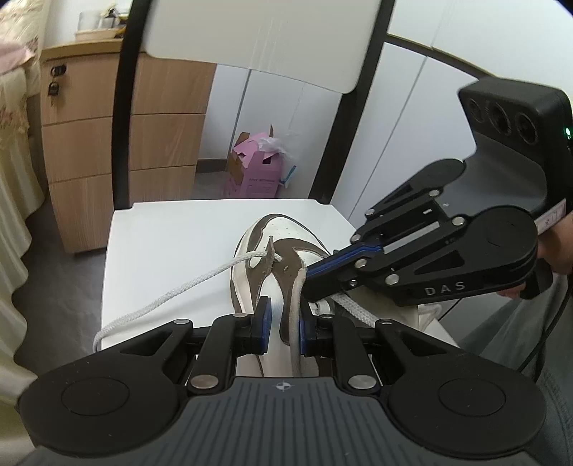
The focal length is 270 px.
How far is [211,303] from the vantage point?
0.241m

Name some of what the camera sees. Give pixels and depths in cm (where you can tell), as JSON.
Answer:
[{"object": "pink carton", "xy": [256, 171], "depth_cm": 82.9}, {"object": "white lace", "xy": [186, 286]}, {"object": "white chair seat", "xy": [171, 236], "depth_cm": 28.9}]

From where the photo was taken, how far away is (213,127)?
1082 mm

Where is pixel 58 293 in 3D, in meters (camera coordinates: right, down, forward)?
(-0.611, 0.146, 0.532)

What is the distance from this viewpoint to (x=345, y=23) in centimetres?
27.4

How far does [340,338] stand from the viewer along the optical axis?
0.289ft

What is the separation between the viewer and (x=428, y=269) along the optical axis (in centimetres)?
12.0

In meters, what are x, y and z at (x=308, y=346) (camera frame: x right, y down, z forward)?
(0.010, 0.042, 0.101)

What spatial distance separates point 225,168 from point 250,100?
14.13 inches

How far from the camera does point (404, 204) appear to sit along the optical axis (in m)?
0.177

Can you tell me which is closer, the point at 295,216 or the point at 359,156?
the point at 295,216

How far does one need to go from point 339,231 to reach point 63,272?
29.48 inches

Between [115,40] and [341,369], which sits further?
[115,40]

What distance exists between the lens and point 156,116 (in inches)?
20.35

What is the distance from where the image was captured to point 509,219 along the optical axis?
103 millimetres

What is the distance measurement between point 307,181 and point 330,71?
512 millimetres

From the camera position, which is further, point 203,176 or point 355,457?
point 203,176

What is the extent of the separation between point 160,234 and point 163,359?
245 millimetres
